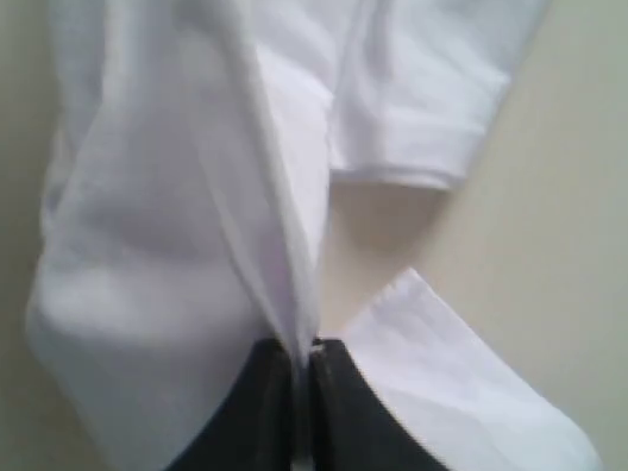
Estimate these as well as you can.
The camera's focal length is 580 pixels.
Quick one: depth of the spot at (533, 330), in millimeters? 266
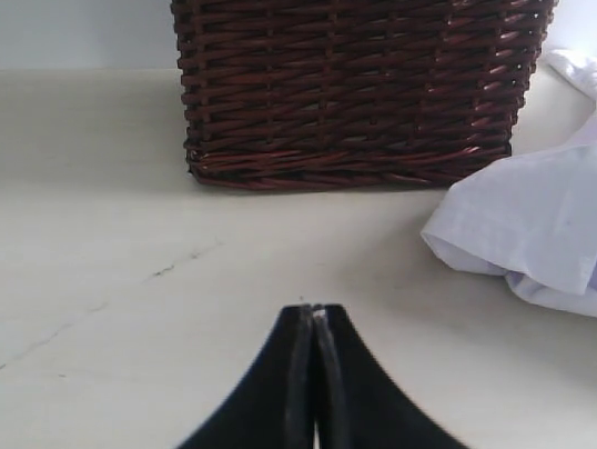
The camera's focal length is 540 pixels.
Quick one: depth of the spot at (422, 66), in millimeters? 402
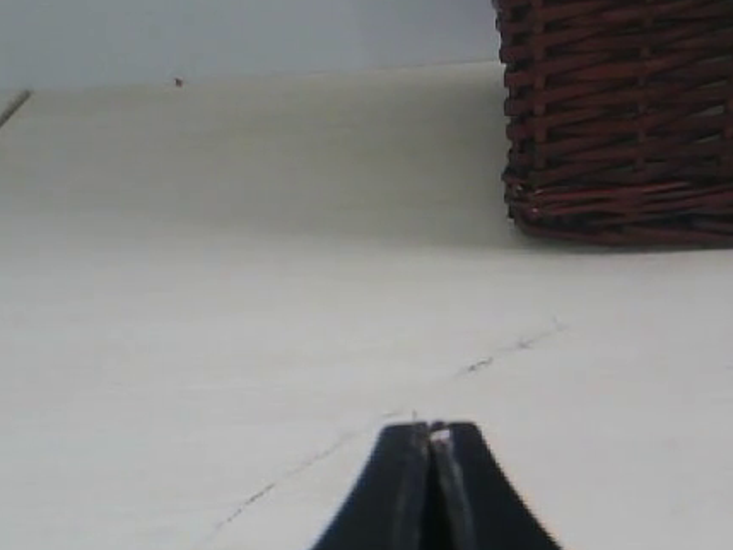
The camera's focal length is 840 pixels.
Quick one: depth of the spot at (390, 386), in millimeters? 377
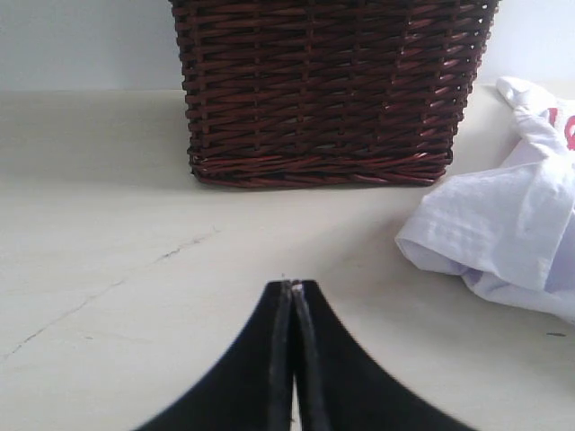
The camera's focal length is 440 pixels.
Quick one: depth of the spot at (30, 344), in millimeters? 296
